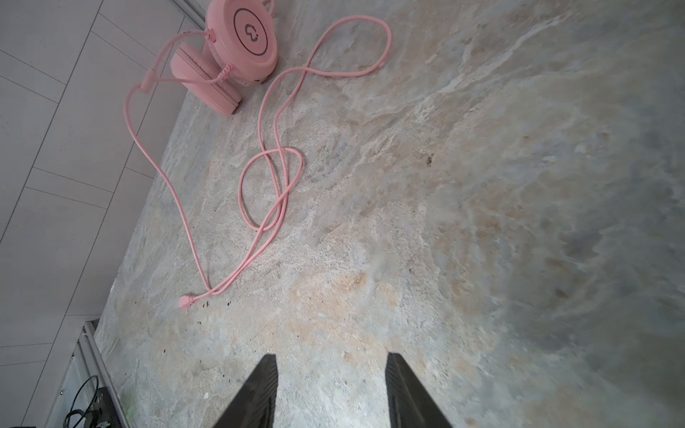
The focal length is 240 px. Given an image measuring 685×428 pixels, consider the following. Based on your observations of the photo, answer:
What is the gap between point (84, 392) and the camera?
1.556 ft

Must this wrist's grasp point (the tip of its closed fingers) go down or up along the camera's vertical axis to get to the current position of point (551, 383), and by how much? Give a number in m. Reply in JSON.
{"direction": "down", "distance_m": 0.032}

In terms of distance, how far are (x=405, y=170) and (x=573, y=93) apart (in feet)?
0.388

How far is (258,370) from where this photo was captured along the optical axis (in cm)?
8.5

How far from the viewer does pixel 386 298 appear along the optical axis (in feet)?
0.662

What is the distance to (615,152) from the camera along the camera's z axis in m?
0.148

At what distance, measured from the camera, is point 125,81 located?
1.733 feet

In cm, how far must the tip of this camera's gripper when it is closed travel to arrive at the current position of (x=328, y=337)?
13.5

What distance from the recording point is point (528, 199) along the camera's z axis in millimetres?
165

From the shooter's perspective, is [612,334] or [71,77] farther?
[71,77]

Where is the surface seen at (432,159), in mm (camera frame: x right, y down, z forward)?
(89, -57, 208)

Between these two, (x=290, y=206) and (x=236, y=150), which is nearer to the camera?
(x=290, y=206)

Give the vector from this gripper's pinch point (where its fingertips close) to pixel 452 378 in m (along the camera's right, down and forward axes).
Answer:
(0.085, 0.044, 0.070)

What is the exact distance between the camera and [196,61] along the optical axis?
0.336 m

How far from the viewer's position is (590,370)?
5.21 inches

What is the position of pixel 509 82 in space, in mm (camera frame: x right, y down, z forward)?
(141, -108, 190)

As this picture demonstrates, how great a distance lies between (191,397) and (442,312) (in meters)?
0.321

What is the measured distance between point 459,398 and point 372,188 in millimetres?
167

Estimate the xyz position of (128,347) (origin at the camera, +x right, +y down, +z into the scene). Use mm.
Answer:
(-359, 195, 429)

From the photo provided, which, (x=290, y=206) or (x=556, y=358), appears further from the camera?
(x=290, y=206)

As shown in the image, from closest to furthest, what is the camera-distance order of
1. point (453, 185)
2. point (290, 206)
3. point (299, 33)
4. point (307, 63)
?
point (453, 185) < point (290, 206) < point (307, 63) < point (299, 33)

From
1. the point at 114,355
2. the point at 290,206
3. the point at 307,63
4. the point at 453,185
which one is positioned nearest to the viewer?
the point at 453,185

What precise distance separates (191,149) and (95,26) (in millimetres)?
300

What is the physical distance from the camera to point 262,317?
0.272m

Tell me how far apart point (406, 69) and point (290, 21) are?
0.854 feet

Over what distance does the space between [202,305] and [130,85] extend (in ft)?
1.692

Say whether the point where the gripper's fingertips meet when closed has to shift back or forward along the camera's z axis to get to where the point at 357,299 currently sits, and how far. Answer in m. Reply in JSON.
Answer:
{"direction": "forward", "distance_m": 0.122}
